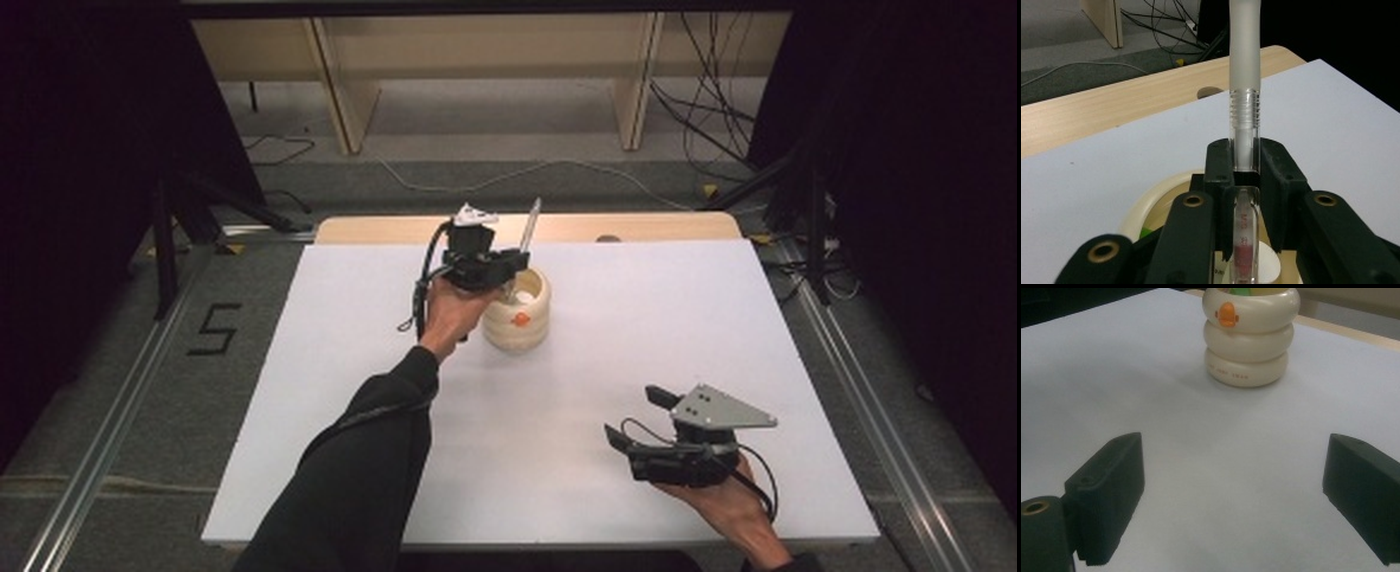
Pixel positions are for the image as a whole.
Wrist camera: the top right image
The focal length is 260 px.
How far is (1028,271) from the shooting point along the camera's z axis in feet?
0.617

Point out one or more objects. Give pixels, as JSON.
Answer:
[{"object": "clear-barrelled pen", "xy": [1244, 107]}]

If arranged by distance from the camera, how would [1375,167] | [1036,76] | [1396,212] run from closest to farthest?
[1396,212]
[1375,167]
[1036,76]

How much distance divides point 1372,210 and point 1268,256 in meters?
0.210

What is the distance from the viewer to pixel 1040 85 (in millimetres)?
1307

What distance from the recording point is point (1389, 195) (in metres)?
0.288

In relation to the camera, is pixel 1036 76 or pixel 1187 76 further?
pixel 1036 76

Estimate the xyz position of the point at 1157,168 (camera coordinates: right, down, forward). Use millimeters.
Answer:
(-53, 27, 263)

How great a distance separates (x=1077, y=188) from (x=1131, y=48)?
5.286 feet

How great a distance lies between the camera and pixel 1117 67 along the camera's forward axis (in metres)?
1.509

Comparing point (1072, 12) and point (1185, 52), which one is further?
point (1072, 12)

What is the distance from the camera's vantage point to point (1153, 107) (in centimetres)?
35.2

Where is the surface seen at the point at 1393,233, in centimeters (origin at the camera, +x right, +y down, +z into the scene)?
(18.9, 9.5, 25.5)

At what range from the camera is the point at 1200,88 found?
15.71 inches

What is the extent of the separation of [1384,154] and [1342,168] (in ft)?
0.260

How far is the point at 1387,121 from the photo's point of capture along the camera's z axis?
38.2 cm

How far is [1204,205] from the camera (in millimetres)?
70
